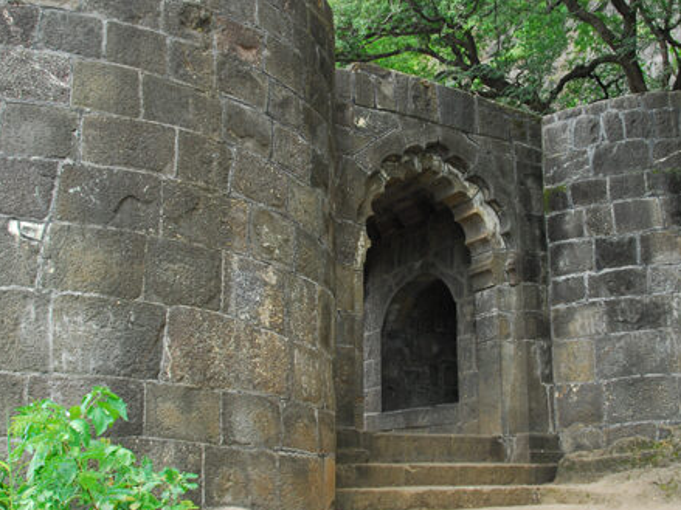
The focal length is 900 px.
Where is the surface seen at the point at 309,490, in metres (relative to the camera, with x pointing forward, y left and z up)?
(4.95, 0.17, -1.30)

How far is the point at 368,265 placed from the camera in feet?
36.5

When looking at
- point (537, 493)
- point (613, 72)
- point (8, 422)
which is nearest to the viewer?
point (8, 422)

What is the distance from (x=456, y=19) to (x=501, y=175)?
588 centimetres

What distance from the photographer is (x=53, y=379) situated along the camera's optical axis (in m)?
4.21

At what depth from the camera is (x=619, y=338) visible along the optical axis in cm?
748

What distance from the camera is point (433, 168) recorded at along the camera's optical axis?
7906mm

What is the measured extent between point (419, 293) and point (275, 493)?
20.4 feet

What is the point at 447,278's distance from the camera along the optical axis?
9698mm

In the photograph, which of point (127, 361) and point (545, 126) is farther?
point (545, 126)

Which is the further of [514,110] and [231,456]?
[514,110]

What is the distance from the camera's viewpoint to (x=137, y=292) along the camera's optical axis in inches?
176

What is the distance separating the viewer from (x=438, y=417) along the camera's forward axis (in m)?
9.36

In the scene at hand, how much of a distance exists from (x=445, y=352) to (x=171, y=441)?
7131mm

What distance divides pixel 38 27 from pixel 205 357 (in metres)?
1.89

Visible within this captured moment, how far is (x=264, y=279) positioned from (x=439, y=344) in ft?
20.9

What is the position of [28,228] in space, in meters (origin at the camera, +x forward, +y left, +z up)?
(4.36, 1.48, 0.12)

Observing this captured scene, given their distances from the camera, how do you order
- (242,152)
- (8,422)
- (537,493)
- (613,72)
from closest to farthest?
(8,422)
(242,152)
(537,493)
(613,72)

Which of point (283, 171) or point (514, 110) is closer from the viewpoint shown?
point (283, 171)

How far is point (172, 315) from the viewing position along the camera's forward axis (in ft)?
14.9

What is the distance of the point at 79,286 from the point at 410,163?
3935mm

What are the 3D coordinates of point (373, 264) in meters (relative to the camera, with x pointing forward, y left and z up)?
(11.04, -0.40, -0.11)

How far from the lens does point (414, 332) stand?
10.9 m
